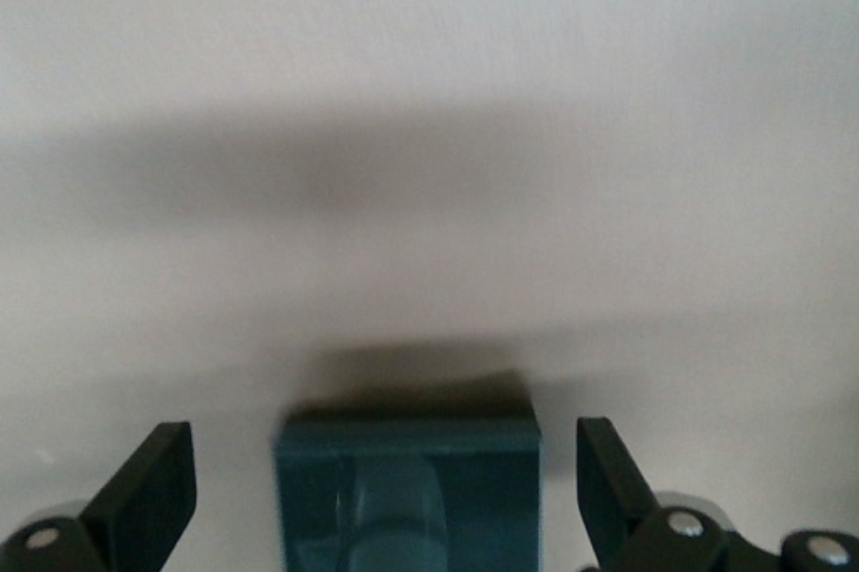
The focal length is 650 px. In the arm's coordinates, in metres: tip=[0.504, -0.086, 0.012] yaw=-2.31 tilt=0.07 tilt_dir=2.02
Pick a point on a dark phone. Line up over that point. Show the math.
Dark phone: at (408, 512)
Where the gripper would land: (385, 431)
Offset right in the image ~ 0.005 m
Offset up in the image ~ -0.016 m
Image right, in the arm's axes = (cos(yaw), sin(yaw)) = (cos(-2.31), sin(-2.31)) = (-0.674, -0.739)
Image up, in the arm's axes = (-sin(yaw), cos(yaw)) = (0.739, -0.674)
Move = offset right * image right + offset up * image up = 0.005 * (-0.674, -0.739) + (-0.016) * (0.739, -0.674) = (-0.015, 0.007) m
Goal = tip + move = (0.504, -0.086) + (-0.015, 0.007) = (0.489, -0.079) m
Distance to move = sqrt((-0.015)**2 + 0.007**2) = 0.017 m
Lined up already (within 0.02 m)? 0.017 < 0.02, so yes
